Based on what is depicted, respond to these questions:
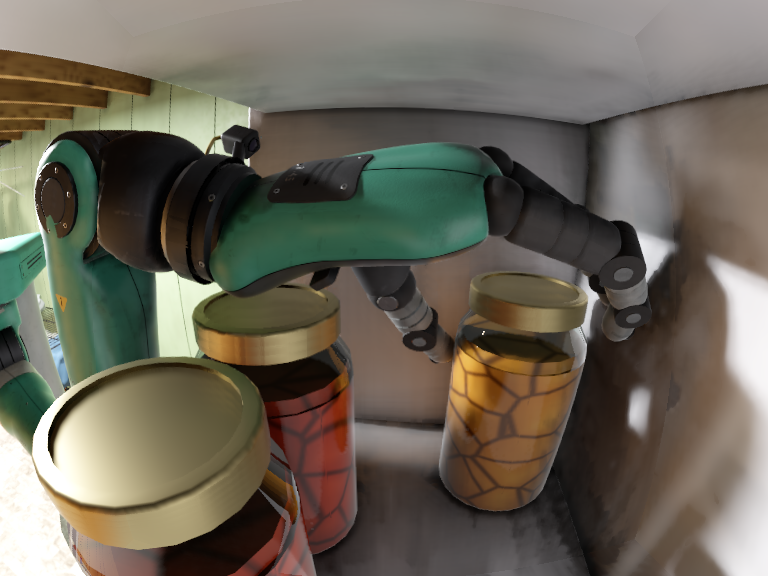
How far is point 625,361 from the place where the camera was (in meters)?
0.203

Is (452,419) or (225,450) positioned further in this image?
(452,419)

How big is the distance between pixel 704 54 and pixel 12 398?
0.714 m

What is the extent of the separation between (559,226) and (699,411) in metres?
0.116

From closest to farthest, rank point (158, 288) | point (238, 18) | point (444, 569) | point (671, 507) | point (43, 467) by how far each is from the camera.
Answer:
point (43, 467)
point (238, 18)
point (671, 507)
point (444, 569)
point (158, 288)

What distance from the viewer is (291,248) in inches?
5.78

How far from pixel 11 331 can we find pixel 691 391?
814mm

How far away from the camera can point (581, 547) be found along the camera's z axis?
0.671ft

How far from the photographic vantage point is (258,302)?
0.632 feet

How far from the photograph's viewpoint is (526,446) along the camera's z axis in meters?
0.211

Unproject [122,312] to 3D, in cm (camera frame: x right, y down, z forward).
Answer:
(-15.1, 1.4, 17.8)

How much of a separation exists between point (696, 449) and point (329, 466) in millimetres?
189

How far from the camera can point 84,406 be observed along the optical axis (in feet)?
0.297

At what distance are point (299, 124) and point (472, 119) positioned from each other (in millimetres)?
140

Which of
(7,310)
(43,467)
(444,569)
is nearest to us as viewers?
(43,467)

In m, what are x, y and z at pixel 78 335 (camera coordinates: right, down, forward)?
(-0.178, 0.028, 0.164)

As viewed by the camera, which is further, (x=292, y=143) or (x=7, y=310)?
(x=7, y=310)

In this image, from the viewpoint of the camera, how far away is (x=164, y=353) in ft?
6.560

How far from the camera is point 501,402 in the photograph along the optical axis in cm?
20.7

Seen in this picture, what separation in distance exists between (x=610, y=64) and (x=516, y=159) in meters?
0.160

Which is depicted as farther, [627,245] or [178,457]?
[627,245]

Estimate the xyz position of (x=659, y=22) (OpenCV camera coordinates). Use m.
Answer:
(0.080, -0.077, 0.066)

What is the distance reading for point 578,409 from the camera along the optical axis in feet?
0.872
